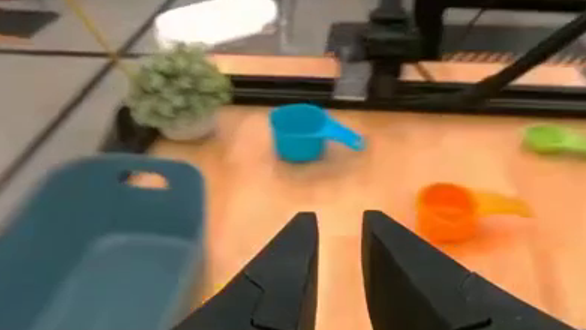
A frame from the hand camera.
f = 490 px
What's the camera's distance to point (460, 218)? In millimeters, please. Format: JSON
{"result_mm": 588}
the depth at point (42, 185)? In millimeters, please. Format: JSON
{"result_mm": 526}
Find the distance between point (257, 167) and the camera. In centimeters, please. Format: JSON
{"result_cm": 70}
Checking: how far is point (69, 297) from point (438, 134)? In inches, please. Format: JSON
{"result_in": 22}
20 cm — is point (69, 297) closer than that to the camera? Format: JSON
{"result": false}
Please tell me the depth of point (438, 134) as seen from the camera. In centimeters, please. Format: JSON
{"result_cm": 75}
